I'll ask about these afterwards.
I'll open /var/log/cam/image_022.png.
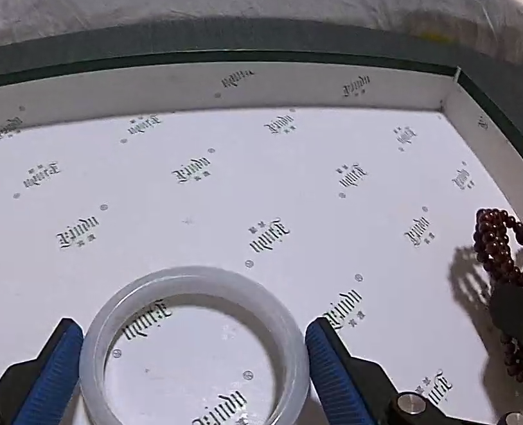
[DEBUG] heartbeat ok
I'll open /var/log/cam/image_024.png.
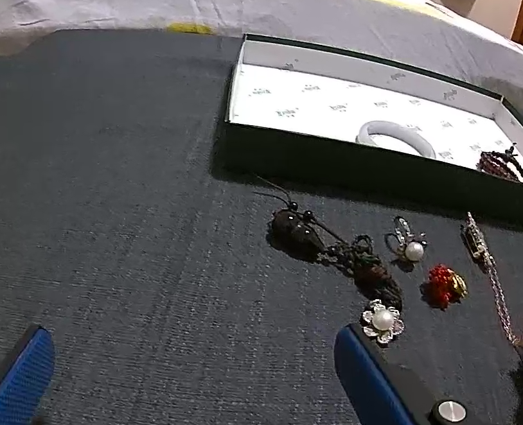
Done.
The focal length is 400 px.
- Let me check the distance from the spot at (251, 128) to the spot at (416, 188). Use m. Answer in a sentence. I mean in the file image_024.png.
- That's roughly 0.120 meters.
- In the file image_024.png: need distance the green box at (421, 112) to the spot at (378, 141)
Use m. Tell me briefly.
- Approximately 0.115 meters.
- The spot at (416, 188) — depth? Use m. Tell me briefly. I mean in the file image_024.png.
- Looks like 0.259 meters.
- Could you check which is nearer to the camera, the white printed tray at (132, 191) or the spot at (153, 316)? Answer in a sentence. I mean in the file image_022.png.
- I'd say the spot at (153, 316).
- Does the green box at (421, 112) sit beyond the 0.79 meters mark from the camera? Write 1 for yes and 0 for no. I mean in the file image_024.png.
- 0
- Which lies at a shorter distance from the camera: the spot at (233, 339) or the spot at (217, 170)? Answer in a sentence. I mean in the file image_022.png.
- The spot at (233, 339) is closest.
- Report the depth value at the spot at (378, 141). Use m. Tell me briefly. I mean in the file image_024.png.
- Around 0.323 meters.
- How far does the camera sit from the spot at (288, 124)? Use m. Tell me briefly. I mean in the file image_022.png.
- Close to 0.213 meters.
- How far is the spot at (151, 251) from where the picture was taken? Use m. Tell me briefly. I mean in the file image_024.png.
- 0.196 meters from the camera.
